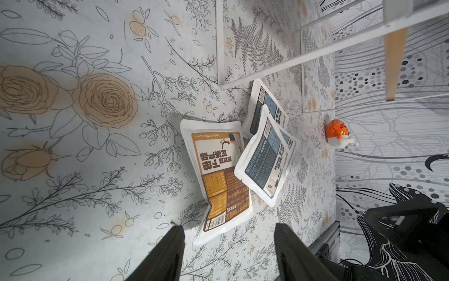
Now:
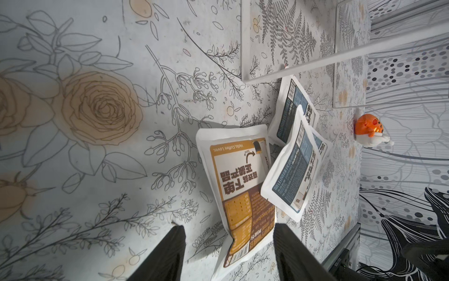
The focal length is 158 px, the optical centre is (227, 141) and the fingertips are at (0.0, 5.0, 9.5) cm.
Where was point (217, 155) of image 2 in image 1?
[197, 140]
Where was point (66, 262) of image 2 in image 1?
[76, 215]
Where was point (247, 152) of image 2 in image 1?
[222, 141]
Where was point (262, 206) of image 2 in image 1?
[236, 185]
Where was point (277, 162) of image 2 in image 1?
[247, 149]
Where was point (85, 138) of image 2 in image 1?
[95, 121]
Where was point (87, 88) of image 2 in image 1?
[97, 85]
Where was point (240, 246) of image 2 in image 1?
[217, 213]
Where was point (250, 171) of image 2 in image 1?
[225, 155]
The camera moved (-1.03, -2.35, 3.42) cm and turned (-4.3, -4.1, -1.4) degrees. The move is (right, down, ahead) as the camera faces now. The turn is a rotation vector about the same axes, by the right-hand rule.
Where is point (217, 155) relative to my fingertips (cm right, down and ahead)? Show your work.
In image 1: (197, 140)
Lens distortion: small
With the camera's turn undone = (197, 140) rotated by (4.3, 4.1, 1.4) degrees = (209, 128)
Disparity in y = 128 − 155 = -27 px
Pixels from centre = 128 − 141 = -13 px
Depth = (focal length × move down − pixels from centre × move ahead) / disparity = (158 × (-2.35) − (-13) × 3.42) / (-27) = (-371.3 − (-44.46)) / (-27) = -326.84 / (-27) = 12.1 cm
Right of the camera = (x − centre x) × depth / focal length = (217 − 227) × 12.1 / 158 = -0.8 cm
Down from the camera = (y − centre y) × depth / focal length = (155 − 141) × 12.1 / 158 = 1.1 cm
From the fingertips = (right, down, depth) − fingertips = (-0.8, 1.1, 12.1) − (0.0, 5.0, 9.5) = (-0.8, -3.9, 2.6) cm
Between the fingers? no
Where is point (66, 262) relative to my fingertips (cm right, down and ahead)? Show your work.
In image 1: (76, 215)
Lens distortion: small
With the camera's turn undone = (76, 215) rotated by (4.3, 4.1, 1.4) degrees = (99, 194)
Disparity in y = 194 − 262 = -68 px
Pixels from centre = 194 − 141 = 53 px
Depth = (focal length × move down − pixels from centre × move ahead) / disparity = (158 × (-2.35) − 53 × 3.42) / (-68) = (-371.3 − 181.26) / (-68) = -552.56 / (-68) = 8.1 cm
Right of the camera ≈ -8.3 cm
Down from the camera ≈ 5.8 cm
From the fingertips = (right, down, depth) − fingertips = (-8.3, 5.8, 8.1) − (0.0, 5.0, 9.5) = (-8.3, 0.8, -1.4) cm
Between the fingers? no
